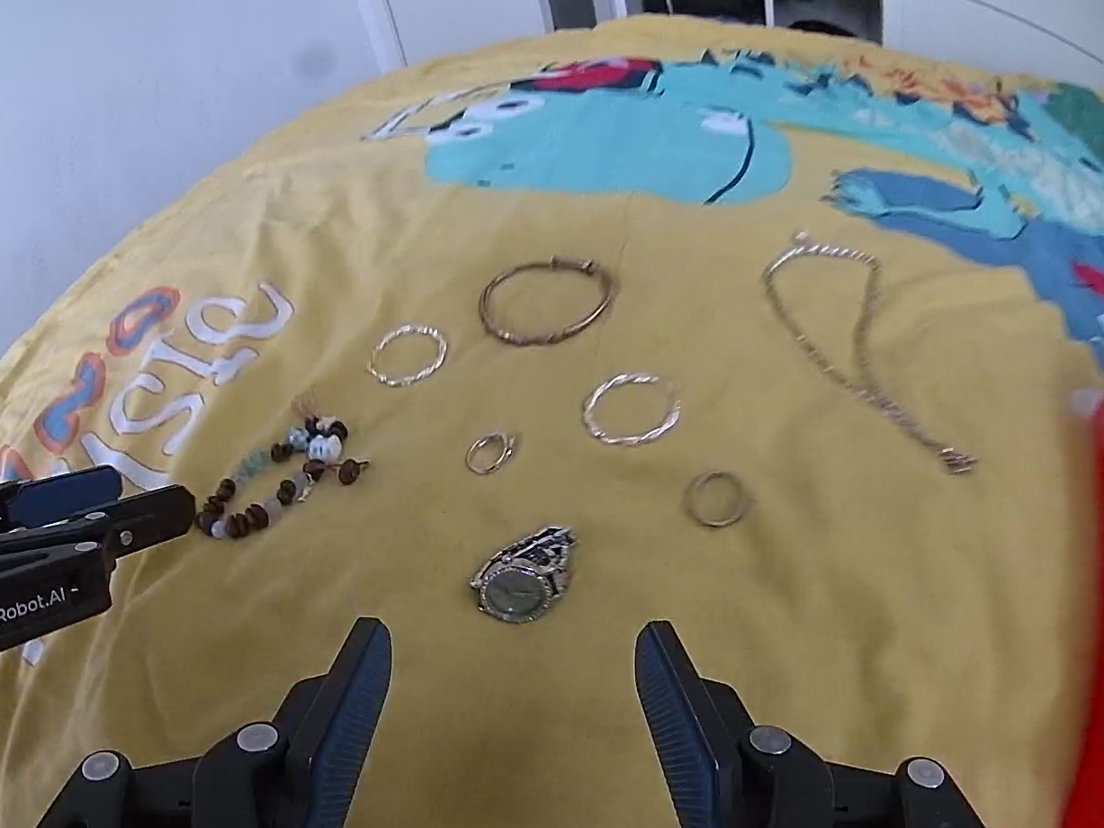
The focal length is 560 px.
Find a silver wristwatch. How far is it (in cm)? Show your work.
Pixel: (527, 576)
Edges: (487, 614), (572, 532)
Apparent span = sqrt((572 - 487)**2 + (614 - 532)**2) = 118 px
Actual span ~ 4.0 cm
Distance = focal length * actual span / apparent span = 560 * 4.0 / 118 = 19.0 cm
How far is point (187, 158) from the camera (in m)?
1.229
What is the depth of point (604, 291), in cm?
27.1
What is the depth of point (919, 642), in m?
0.140
